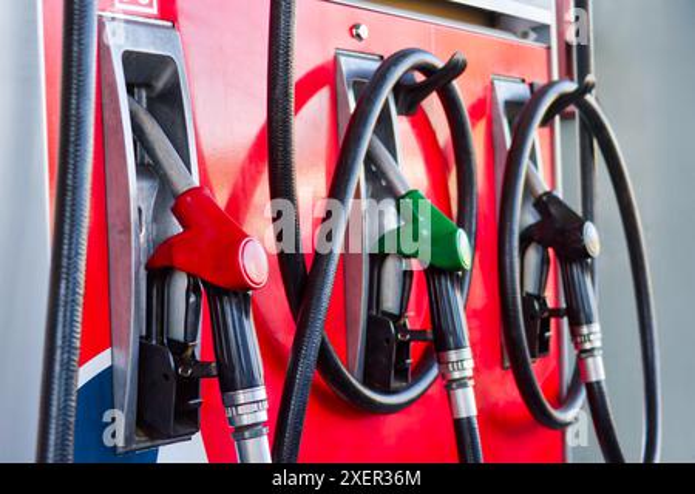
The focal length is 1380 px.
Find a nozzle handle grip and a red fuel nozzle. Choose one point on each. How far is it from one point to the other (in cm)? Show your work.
Nozzle handle grip: pixel (447, 311), depth ≈ 204.0 cm
Red fuel nozzle: pixel (212, 246), depth ≈ 177.2 cm
Offset across the image ≈ 33.4 cm
Depth offset = 204.0 - 177.2 = 26.8 cm
Straight-line distance = √(offset across the image² + depth offset²) = √(33.4² + 26.8²) = 42.8 cm
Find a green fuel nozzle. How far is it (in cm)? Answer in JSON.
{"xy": [427, 236], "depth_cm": 201.9}
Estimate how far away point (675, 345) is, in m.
2.722
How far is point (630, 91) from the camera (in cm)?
273.8
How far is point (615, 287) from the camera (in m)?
2.771
